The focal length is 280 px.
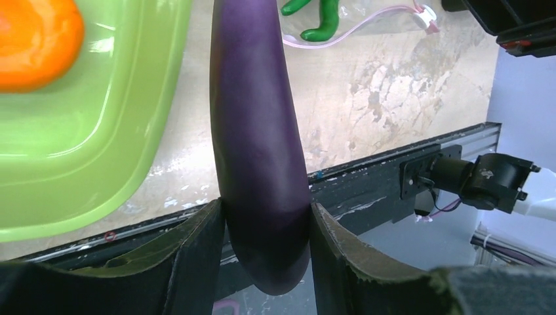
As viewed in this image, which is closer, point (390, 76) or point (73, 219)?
point (73, 219)

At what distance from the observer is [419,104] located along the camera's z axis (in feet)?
1.58

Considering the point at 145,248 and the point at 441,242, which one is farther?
the point at 441,242

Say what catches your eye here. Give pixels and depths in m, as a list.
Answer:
- dark purple eggplant [256, 131]: 0.125 m
- orange fruit [35, 39]: 0.158 m

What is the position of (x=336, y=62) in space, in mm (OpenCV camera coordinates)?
(69, -122, 359)

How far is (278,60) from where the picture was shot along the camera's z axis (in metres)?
0.13

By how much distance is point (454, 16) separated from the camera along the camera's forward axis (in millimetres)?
480

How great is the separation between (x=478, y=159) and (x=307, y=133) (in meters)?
0.31

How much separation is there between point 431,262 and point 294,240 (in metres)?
0.63

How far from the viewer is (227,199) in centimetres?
13.6

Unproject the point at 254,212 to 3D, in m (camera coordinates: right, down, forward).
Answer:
(-0.013, 0.025, 0.130)

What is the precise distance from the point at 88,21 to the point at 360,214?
1.339 ft

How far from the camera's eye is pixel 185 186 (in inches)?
11.34

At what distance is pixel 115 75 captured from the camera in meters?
0.23

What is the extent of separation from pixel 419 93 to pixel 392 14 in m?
0.15

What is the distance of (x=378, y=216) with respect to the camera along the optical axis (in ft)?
1.57

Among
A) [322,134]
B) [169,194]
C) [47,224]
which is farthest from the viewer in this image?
[322,134]

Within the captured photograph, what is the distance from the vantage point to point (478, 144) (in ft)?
2.12
